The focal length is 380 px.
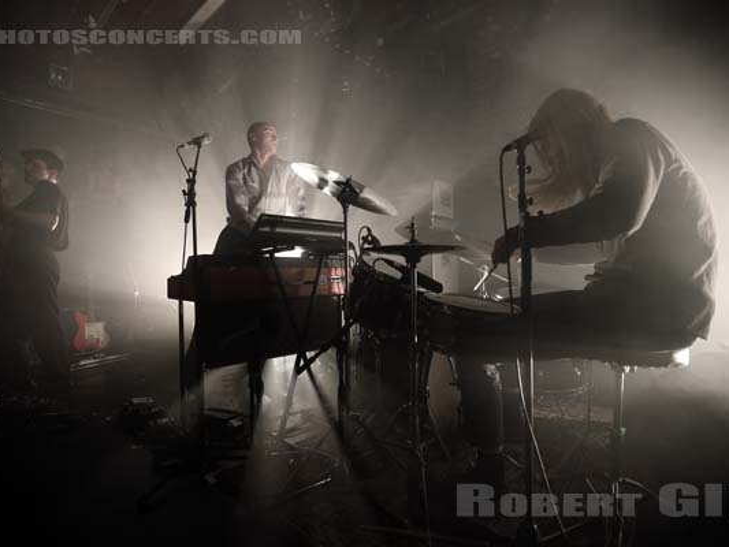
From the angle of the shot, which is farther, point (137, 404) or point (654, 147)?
point (137, 404)

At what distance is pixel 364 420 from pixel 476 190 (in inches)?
177

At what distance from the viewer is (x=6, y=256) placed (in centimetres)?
382

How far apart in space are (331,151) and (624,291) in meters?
5.99

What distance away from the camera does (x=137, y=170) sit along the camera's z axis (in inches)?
264

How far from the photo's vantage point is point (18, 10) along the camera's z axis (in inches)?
205

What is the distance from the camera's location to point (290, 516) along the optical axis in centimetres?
181

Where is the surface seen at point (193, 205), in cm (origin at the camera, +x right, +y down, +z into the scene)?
(-119, -47, 259)

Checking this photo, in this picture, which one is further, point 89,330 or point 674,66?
point 89,330

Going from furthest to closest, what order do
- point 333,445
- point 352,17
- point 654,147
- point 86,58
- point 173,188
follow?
1. point 173,188
2. point 86,58
3. point 352,17
4. point 333,445
5. point 654,147

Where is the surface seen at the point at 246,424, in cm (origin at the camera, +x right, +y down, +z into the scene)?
(-93, 119, 295)

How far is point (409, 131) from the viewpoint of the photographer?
20.3 feet

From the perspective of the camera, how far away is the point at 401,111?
5943 millimetres

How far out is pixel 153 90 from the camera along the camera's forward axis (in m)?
6.85

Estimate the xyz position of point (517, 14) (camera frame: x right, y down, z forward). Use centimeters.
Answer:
(164, -279, 407)

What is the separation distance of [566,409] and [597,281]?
2.50m

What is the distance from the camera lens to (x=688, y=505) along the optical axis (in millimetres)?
1927

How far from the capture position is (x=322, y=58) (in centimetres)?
550

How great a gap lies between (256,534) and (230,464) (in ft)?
2.55

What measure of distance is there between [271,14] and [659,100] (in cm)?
459

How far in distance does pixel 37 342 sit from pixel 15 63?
14.1ft

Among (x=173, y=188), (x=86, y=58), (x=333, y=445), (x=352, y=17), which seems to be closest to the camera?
(x=333, y=445)
